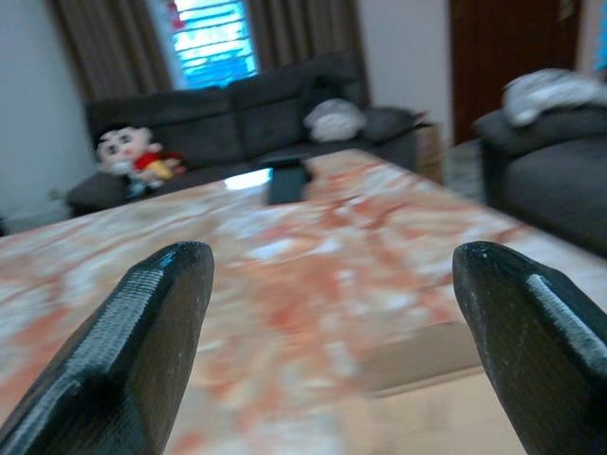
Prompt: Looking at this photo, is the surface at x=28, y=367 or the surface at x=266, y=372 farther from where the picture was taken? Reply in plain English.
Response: Of the pair the surface at x=28, y=367 and the surface at x=266, y=372, the one farther out is the surface at x=28, y=367.

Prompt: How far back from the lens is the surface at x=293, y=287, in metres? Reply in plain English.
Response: The scene depth at the surface at x=293, y=287 is 0.388 metres.

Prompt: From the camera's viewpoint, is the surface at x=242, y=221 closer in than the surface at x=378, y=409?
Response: No

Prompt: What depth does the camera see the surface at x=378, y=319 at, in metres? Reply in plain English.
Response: The surface at x=378, y=319 appears at a camera distance of 0.319 metres.

